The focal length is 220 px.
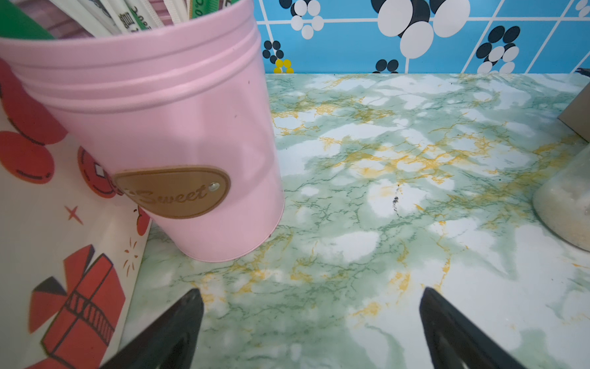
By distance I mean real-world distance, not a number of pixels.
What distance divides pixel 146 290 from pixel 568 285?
32.1 centimetres

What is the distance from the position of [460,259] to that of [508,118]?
0.762 feet

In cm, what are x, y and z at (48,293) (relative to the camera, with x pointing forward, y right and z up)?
(11.5, -11.4, -4.7)

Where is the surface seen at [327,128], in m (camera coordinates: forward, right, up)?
(0.286, 0.044, 0.070)

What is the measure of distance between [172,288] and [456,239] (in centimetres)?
23.5

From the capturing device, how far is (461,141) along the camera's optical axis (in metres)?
0.257

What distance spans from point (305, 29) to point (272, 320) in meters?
0.394

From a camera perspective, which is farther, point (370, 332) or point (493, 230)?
point (493, 230)

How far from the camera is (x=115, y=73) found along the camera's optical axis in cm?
7.7

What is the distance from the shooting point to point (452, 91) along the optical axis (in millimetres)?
323

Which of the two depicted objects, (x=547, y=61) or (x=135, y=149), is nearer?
(x=135, y=149)

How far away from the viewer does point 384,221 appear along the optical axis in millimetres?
201

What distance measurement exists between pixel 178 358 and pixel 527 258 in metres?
0.246

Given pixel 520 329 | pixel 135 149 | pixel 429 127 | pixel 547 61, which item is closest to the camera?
pixel 135 149

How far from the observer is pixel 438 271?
17.2 cm

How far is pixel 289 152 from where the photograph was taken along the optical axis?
263mm

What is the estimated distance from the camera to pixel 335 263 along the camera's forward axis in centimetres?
18.3

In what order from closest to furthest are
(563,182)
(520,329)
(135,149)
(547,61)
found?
(135,149), (520,329), (563,182), (547,61)

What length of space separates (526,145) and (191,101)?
1.168 feet

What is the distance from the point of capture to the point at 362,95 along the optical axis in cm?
32.8

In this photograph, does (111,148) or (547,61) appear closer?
(111,148)

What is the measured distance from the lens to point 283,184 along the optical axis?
23.5 cm

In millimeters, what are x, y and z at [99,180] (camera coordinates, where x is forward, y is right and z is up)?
(151, -124, 3)
